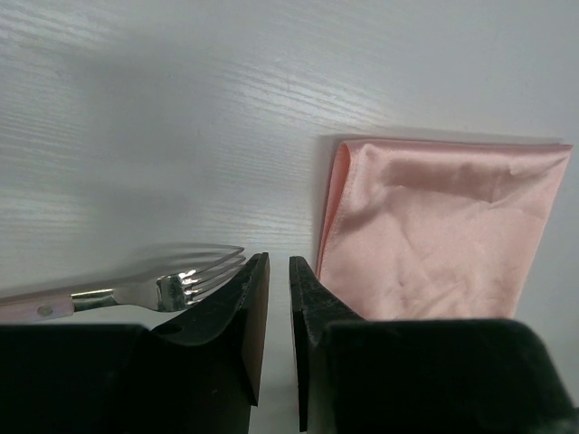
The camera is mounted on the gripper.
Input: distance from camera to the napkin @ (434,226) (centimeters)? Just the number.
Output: 29.4
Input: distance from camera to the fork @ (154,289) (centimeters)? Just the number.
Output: 20.5
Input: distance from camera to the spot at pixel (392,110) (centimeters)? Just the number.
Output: 24.0
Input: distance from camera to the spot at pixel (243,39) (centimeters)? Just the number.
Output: 18.7
